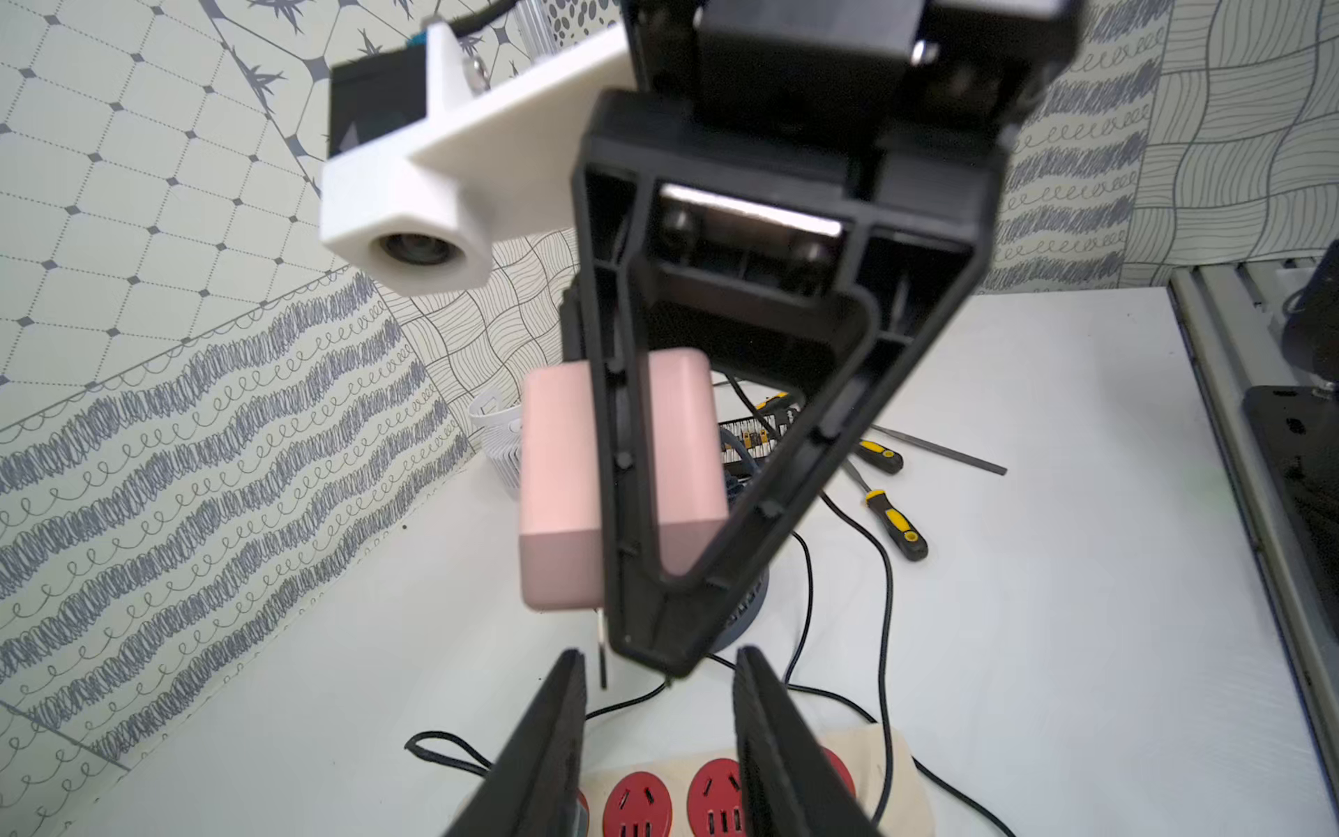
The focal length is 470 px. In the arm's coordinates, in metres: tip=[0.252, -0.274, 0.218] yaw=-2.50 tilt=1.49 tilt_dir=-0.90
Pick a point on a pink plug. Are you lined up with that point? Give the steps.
Pink plug: at (558, 471)
Spot straight below the gripper: (661, 674)
Offset right in the image ≈ -0.009 m
Offset up in the image ≈ 0.019 m
Image right, in the arm's axes = (cos(yaw), sin(yaw)) = (cos(-2.50), sin(-2.50)) = (-0.801, -0.598)
Image up, in the arm's axes = (-sin(yaw), cos(yaw)) = (0.598, -0.801)
Move = offset right * image right + offset up * image up = -0.009 * (-0.801, -0.598) + 0.019 * (0.598, -0.801) = (0.019, -0.010) m
Target = tip + move = (0.252, -0.274) + (0.019, -0.010) = (0.271, -0.284) m
Length of the move = sqrt(0.019^2 + (-0.010)^2) = 0.021 m
Lined up (within 0.02 m)? 0.021 >= 0.02, so no
